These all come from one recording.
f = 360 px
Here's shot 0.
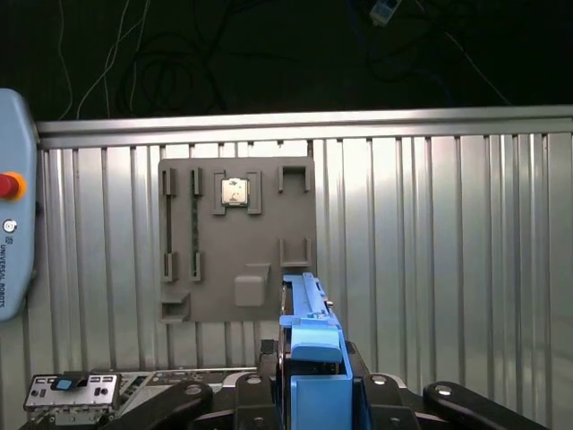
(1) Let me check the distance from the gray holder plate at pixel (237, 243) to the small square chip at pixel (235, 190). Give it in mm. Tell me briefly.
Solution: Estimated: 70mm.
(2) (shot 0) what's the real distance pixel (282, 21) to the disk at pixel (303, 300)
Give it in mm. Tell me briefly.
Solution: Roughly 1352mm in a straight line.
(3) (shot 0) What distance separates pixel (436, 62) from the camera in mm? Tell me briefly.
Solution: 1295mm or so.
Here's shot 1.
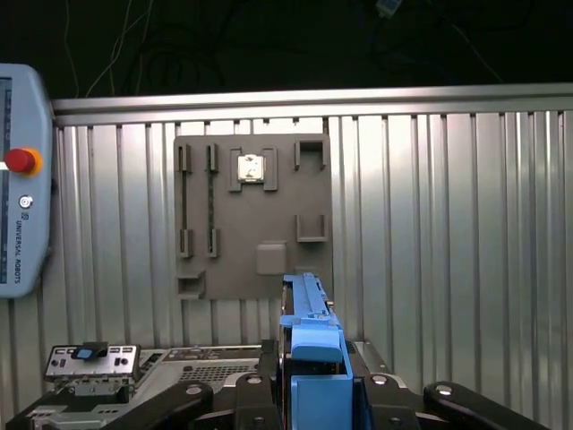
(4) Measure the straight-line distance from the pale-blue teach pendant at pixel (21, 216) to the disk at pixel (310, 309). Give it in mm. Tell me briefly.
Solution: Around 443mm.
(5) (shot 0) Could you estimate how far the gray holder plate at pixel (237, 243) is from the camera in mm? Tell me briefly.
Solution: Maybe 470mm.
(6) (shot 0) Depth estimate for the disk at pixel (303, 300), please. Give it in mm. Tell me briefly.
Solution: Approximately 186mm.
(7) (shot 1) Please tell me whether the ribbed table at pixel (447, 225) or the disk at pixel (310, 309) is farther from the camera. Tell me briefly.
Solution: the ribbed table
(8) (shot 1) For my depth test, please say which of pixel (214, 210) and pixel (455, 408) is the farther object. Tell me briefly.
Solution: Probably pixel (214, 210).
